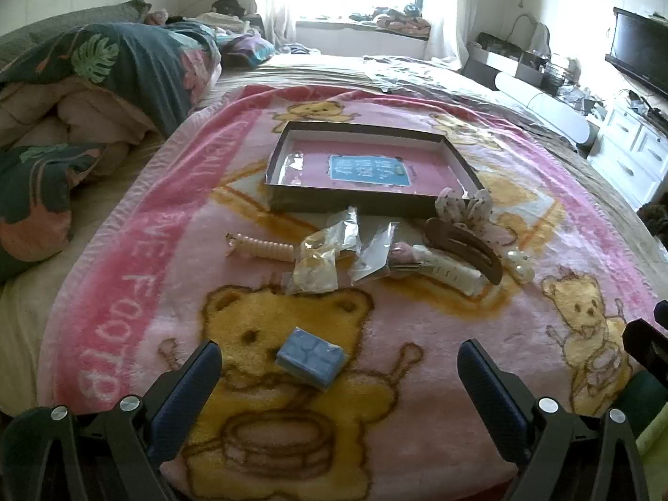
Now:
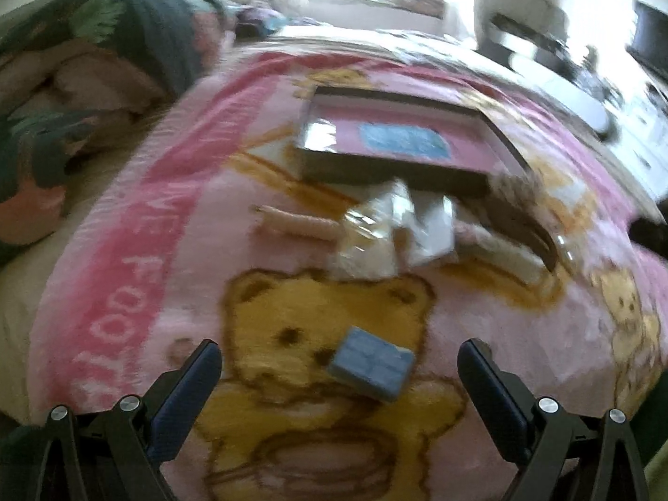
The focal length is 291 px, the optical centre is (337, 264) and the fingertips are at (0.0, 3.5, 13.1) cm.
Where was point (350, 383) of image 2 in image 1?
[292, 371]
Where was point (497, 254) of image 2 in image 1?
[436, 269]
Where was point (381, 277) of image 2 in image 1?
[325, 290]
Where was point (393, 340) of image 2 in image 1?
[329, 339]
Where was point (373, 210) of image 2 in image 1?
[325, 236]
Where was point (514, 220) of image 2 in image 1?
[453, 239]
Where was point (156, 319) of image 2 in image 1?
[149, 324]
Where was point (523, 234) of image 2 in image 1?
[463, 250]
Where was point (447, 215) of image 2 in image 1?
[388, 237]
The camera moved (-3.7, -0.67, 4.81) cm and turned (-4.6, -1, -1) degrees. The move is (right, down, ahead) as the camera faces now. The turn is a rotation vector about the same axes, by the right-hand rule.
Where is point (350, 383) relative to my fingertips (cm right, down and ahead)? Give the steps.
Same point in image 1: (292, 371)
Lens distortion: too large to triangulate
Estimated depth ≈ 15.6 cm
Right of the camera ≈ 0.7 cm
Down from the camera ≈ 6.8 cm
Offset = (right, down, depth) − fingertips = (0.7, 6.8, 15.6) − (0.0, 3.5, 13.1) = (0.7, 3.3, 2.5) cm
Between the fingers? no
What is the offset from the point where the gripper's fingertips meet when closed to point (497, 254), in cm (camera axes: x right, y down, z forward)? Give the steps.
Same point in image 1: (436, 269)
Lens distortion: too large to triangulate
Estimated depth ≈ 22.8 cm
Right of the camera ≈ 14.1 cm
Down from the camera ≈ -0.9 cm
Offset = (right, down, depth) − fingertips = (14.1, -0.9, 22.8) − (0.0, 3.5, 13.1) = (14.1, -4.4, 9.7) cm
Between the fingers? no
